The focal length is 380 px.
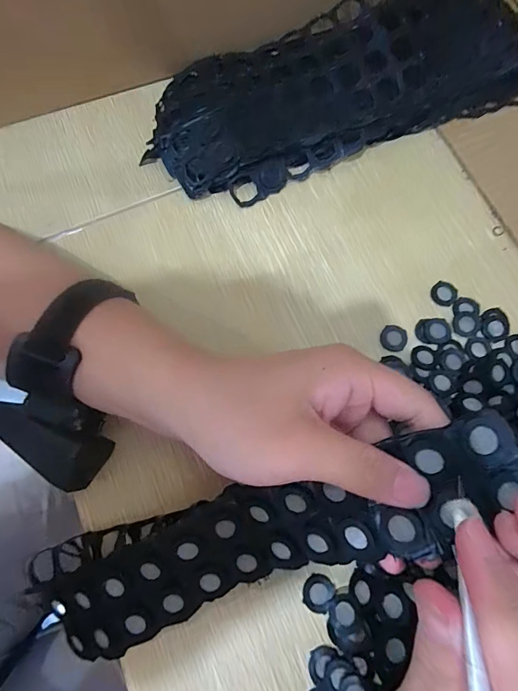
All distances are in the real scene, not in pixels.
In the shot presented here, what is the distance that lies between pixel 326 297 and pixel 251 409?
13.5 centimetres

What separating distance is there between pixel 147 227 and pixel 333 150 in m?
0.161

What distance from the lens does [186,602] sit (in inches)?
8.80

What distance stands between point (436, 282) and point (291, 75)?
0.665 ft

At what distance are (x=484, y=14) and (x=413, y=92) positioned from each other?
0.097 meters

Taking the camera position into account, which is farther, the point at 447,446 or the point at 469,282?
the point at 469,282

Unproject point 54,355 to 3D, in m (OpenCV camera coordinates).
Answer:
(-0.103, 0.004, 0.201)

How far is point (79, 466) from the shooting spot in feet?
0.761

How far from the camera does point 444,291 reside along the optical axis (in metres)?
0.272

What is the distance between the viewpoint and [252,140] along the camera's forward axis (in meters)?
0.287

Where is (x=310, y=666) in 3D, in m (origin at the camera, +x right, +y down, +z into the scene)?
(0.029, 0.177, 0.223)

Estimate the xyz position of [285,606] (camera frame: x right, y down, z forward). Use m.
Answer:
(0.016, 0.150, 0.231)

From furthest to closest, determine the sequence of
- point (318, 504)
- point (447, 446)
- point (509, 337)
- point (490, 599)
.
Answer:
point (509, 337) → point (318, 504) → point (447, 446) → point (490, 599)

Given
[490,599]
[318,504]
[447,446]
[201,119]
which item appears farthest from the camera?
[201,119]

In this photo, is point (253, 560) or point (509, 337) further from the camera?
point (509, 337)

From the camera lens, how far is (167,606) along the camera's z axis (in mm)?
224

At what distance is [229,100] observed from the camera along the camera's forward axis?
295 millimetres

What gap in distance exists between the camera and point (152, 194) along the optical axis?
304 millimetres

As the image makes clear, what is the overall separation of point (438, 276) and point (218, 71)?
0.239 metres

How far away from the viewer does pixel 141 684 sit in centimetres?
22.6

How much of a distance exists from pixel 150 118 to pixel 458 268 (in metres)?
0.277

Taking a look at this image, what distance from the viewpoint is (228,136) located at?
0.289m

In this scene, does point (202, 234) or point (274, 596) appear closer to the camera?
point (274, 596)
